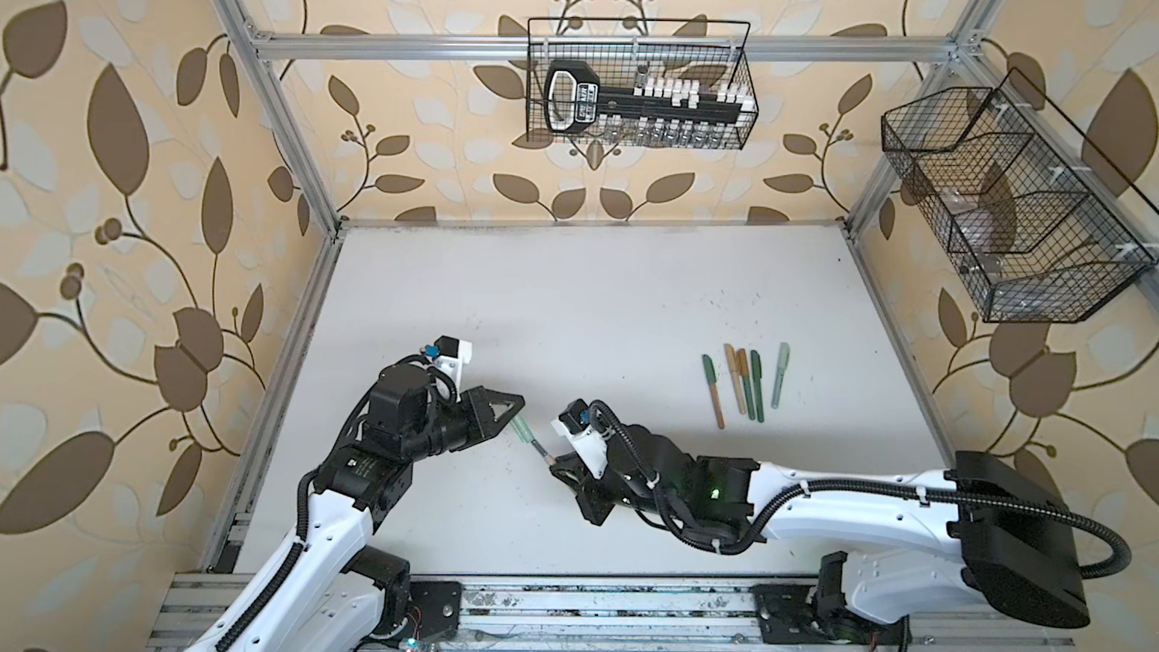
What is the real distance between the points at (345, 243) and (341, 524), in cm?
81.7
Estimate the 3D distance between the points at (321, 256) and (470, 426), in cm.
76.0
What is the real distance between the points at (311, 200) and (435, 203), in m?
0.269
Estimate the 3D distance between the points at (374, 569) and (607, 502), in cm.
29.2
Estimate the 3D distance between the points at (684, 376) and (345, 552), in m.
0.637
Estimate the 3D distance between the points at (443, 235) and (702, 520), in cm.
85.7
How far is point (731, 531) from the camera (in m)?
0.563
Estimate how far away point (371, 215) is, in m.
1.279
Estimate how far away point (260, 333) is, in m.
1.018
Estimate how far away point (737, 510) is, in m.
0.552
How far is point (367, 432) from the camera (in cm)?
61.6
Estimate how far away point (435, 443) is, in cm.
66.4
